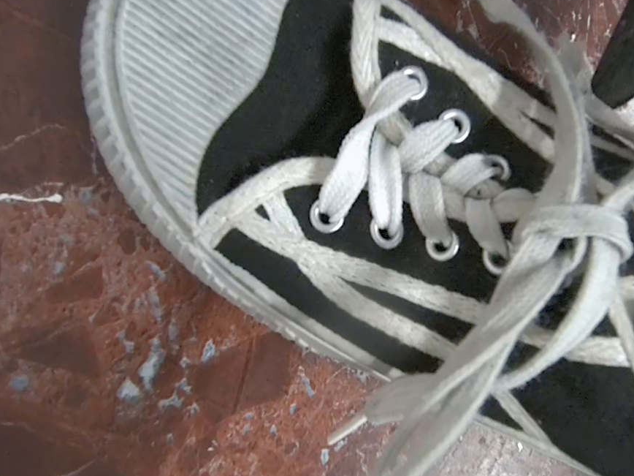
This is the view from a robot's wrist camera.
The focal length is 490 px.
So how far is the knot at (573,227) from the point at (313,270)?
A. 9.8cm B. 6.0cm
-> B
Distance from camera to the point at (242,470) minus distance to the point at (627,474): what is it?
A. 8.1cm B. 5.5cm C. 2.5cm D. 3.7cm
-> B
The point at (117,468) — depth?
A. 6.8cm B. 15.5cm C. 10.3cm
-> B
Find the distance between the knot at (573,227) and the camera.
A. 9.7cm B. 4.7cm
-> A
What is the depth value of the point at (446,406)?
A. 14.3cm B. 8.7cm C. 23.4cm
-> B
